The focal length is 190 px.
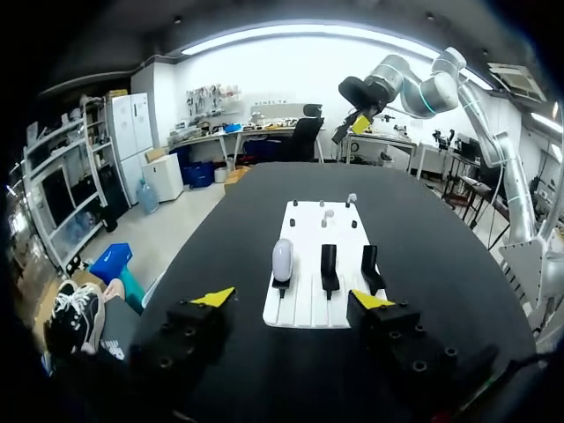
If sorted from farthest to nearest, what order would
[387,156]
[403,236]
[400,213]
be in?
[387,156], [400,213], [403,236]

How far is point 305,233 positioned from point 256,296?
15.0 cm

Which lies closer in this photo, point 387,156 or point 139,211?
point 139,211

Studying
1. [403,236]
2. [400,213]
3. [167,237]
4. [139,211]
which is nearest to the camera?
[403,236]

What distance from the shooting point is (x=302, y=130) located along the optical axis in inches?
71.80

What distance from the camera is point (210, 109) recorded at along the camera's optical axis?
8.826ft

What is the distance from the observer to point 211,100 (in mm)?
2594

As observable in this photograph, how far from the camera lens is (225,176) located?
264.7 centimetres

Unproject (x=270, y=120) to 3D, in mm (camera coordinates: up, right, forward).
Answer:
(1670, -413, 2718)

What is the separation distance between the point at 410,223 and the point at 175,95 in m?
4.26

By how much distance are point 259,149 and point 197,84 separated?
6.861 feet

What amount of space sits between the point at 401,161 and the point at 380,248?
326.7cm

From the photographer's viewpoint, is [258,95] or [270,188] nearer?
[270,188]

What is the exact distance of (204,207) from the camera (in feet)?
6.72

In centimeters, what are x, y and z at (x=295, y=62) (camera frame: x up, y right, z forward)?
(262.4, 0.8, 221.5)

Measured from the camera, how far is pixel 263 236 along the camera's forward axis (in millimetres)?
345

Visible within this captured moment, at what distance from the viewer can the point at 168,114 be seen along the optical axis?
249.8cm

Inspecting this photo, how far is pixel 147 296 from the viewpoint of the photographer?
731 mm

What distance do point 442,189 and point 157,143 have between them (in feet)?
17.65

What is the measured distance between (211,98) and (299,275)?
3.62 m

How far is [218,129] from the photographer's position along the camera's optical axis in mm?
2745

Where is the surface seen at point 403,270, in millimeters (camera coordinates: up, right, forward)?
(-79, 177, 261)
